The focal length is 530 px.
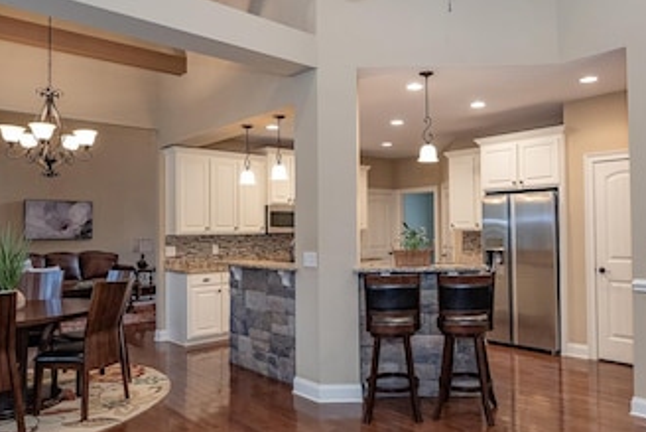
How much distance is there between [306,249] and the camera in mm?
4360

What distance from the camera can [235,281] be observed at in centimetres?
549

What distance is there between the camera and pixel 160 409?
4.15 meters

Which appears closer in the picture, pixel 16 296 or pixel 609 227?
pixel 16 296

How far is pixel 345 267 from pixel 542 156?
276 centimetres

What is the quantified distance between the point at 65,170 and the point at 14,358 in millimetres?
6817

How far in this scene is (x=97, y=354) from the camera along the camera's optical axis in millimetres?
4143

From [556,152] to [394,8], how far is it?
243 centimetres

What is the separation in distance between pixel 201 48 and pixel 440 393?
9.74 ft

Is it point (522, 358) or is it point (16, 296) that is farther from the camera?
point (522, 358)

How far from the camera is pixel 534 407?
3826mm

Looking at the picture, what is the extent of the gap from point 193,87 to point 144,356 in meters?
2.99

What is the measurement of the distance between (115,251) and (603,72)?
28.6ft

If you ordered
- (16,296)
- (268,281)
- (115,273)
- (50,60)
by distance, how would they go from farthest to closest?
(115,273), (50,60), (268,281), (16,296)

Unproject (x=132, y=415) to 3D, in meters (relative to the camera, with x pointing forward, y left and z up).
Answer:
(4.03, 1.35, -1.44)

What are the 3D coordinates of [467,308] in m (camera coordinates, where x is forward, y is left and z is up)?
(3.69, -1.04, -0.65)

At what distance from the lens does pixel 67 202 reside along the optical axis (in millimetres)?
9707

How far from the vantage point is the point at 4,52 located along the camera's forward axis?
6.01 meters

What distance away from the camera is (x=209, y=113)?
232 inches

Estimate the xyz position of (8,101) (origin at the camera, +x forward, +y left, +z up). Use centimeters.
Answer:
(601, 327, 121)

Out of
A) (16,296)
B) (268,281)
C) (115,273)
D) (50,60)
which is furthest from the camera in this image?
(115,273)

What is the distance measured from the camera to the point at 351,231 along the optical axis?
420 centimetres

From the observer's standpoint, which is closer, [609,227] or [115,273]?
[609,227]
